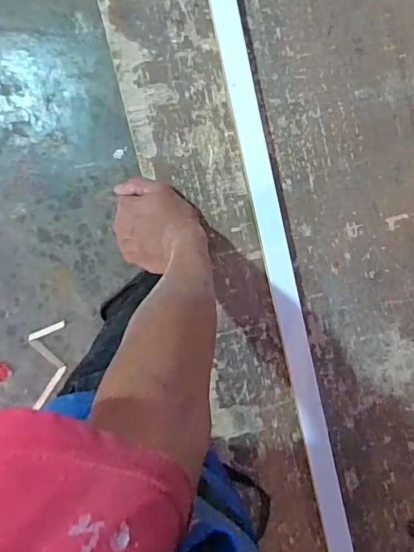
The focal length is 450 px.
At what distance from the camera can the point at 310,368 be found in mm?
580

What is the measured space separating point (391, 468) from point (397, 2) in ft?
2.041

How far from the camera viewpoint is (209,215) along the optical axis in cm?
55.9

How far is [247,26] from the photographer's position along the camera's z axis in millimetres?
513

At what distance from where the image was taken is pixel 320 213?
0.565m

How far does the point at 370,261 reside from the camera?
1.901 ft

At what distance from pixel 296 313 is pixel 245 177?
179 mm

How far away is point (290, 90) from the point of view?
533 millimetres

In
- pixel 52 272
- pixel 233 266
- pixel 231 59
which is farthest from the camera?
pixel 52 272

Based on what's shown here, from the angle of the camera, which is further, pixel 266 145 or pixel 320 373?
pixel 320 373

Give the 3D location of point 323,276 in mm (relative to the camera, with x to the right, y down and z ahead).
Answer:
(153, -1, 581)

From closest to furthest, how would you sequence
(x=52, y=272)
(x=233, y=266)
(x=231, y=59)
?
(x=231, y=59) < (x=233, y=266) < (x=52, y=272)

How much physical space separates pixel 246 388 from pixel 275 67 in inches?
15.89

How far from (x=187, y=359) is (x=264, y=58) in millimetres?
388

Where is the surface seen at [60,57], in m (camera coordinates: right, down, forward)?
(-0.397, -0.603, 1.228)

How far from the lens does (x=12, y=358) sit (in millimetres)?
1384

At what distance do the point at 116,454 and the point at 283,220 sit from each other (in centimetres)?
37.4

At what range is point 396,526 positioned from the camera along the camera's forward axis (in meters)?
0.652

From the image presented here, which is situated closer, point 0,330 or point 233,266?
point 233,266

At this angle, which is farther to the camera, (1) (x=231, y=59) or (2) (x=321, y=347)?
(2) (x=321, y=347)

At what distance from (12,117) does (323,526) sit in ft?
3.898

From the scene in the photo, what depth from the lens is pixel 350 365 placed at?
1.985 ft

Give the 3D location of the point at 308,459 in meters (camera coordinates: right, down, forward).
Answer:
(0.136, 0.230, 0.617)
